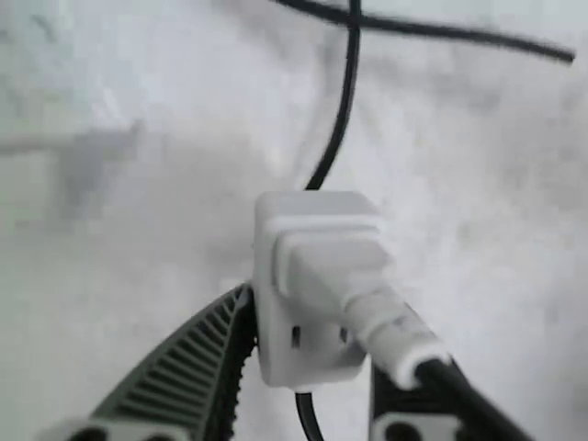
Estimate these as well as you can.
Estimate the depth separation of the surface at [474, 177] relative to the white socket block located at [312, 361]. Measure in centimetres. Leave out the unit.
3.6

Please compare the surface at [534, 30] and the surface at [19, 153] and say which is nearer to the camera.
surface at [534, 30]

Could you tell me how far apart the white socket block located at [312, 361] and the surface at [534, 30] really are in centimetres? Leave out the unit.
12.1

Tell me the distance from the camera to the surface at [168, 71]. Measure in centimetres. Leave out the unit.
13.8

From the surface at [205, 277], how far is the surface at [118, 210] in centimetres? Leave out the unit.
4.3

